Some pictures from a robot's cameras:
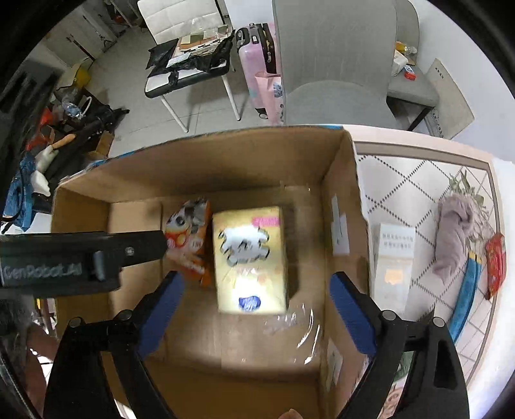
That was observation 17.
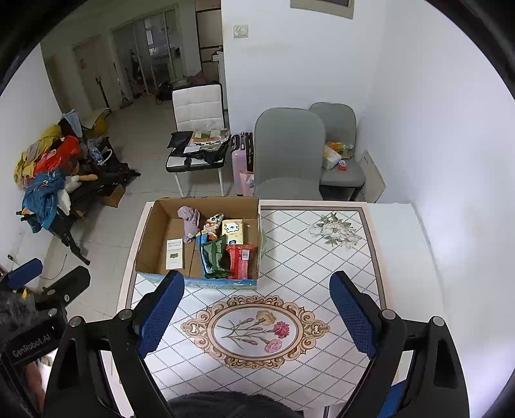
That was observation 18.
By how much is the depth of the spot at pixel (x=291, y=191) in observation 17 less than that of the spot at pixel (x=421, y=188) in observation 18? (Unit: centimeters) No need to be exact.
46

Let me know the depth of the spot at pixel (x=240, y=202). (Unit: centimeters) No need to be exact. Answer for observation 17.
22

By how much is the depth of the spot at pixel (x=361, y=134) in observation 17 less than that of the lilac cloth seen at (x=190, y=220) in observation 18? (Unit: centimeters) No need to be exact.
38

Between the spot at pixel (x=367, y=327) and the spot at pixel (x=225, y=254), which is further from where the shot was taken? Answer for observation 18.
spot at pixel (x=225, y=254)

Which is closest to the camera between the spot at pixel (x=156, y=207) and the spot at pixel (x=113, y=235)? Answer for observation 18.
spot at pixel (x=156, y=207)

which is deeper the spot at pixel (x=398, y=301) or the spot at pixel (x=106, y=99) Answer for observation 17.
spot at pixel (x=106, y=99)

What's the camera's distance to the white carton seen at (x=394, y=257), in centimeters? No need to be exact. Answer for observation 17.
19

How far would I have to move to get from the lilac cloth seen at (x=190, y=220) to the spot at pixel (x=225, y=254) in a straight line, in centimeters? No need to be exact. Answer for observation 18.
16

